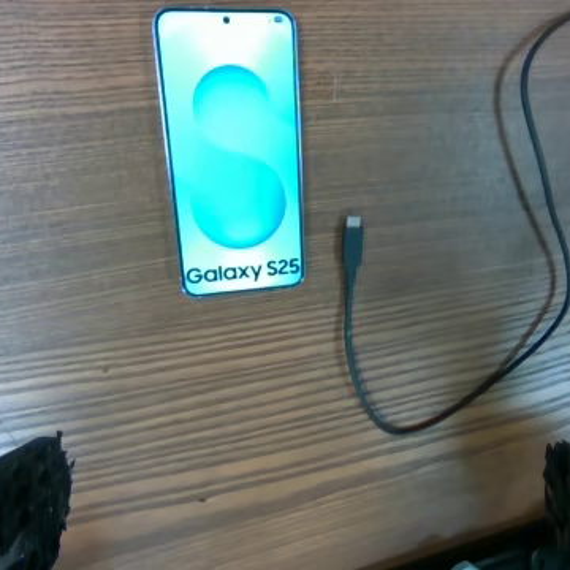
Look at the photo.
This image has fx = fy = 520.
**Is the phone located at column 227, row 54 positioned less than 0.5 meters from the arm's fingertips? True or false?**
true

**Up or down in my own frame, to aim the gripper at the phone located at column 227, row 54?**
up

